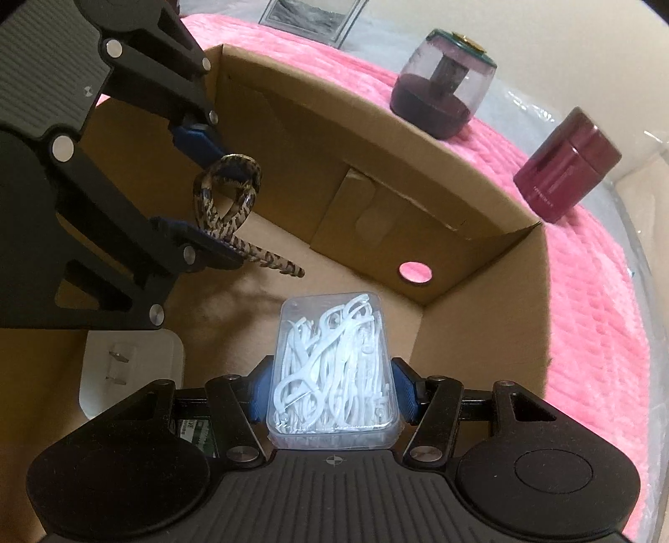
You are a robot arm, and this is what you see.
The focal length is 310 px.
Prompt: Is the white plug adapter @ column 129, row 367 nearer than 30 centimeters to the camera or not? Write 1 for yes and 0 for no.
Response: 1

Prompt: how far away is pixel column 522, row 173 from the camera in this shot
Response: 42.7 centimeters

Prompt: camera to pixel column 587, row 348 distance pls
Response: 30.4 centimeters

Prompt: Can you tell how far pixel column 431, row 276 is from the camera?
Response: 21.7 centimeters

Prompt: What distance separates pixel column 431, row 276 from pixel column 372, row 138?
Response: 11.0 centimeters

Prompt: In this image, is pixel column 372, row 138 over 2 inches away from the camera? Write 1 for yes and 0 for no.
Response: 1

